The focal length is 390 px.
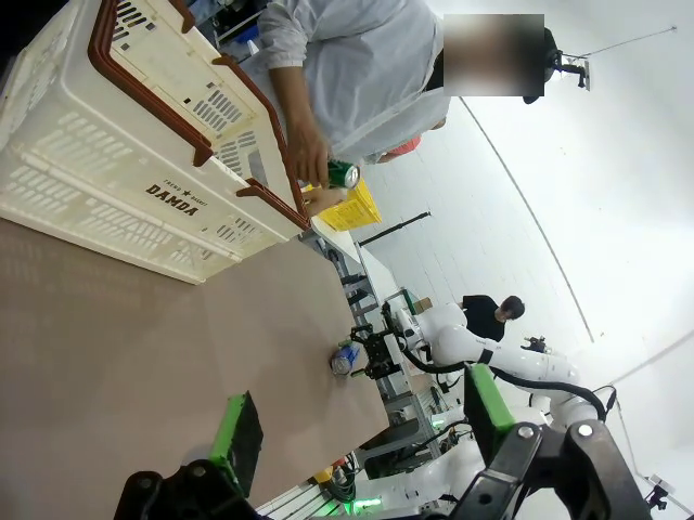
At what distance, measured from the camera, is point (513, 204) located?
14.077 feet

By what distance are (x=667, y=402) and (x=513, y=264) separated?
2.471 metres

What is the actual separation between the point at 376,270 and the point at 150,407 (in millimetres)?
3118

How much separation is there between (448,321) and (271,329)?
1.690 feet

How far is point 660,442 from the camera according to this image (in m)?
3.006

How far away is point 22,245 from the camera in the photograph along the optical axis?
0.968 ft

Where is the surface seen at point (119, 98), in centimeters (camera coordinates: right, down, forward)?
(-17.2, -12.6, 23.9)

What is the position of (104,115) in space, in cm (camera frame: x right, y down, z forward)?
(-19.0, -11.7, 24.7)

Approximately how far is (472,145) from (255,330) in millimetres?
4520

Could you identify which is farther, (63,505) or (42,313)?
(42,313)

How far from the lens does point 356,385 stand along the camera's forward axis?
106.1 centimetres

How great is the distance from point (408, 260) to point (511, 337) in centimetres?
153.2

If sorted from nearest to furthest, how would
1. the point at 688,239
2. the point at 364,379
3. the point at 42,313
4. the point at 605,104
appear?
the point at 42,313
the point at 364,379
the point at 688,239
the point at 605,104

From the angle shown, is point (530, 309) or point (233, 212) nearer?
point (233, 212)

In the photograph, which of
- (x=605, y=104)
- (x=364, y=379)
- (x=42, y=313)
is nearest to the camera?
(x=42, y=313)

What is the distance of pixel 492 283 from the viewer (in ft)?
14.049

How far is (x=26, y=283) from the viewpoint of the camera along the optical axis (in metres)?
0.289

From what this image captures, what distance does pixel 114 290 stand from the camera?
0.408 metres

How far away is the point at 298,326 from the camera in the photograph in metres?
0.876

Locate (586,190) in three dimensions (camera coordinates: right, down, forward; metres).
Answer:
(2.723, -0.881, 3.917)

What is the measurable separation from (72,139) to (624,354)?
4.685m

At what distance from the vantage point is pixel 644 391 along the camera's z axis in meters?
3.271

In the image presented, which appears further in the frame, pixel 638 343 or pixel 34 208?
pixel 638 343
